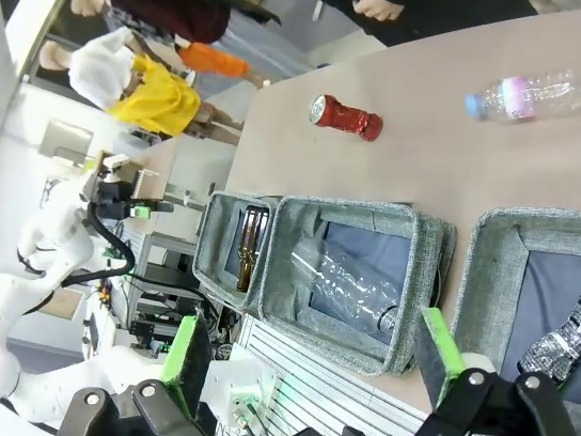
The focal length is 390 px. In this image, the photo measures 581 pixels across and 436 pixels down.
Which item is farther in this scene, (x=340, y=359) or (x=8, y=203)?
(x=8, y=203)

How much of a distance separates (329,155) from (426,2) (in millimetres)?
364

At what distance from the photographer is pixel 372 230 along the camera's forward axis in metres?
0.616

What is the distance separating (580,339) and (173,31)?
203.3 cm

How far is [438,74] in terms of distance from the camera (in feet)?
1.934

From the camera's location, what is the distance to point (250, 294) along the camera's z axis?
2.453ft

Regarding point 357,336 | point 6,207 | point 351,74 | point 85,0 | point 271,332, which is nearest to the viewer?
point 357,336

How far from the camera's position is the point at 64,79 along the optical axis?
4.820 m

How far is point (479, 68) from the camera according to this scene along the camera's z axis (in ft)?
1.720

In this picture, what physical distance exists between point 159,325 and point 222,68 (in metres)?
1.806

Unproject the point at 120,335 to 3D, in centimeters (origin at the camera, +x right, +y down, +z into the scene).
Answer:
(-107.1, 72.7, 219.9)

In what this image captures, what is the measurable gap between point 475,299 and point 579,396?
173 millimetres

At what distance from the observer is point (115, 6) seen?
5.280 ft

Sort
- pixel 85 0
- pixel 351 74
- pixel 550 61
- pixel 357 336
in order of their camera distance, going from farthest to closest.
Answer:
pixel 85 0
pixel 351 74
pixel 357 336
pixel 550 61

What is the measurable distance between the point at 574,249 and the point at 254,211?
2.078 ft

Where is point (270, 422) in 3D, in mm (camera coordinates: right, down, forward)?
(-54, 525, 903)

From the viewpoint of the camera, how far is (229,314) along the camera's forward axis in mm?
2375

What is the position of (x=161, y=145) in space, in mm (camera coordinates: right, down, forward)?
(-815, -456, 2338)

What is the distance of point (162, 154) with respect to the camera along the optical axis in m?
2.263

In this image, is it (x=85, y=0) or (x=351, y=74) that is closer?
(x=351, y=74)

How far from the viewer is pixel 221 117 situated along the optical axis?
2.533 m

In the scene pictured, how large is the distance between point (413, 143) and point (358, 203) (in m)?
0.162

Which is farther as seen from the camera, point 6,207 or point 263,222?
point 6,207
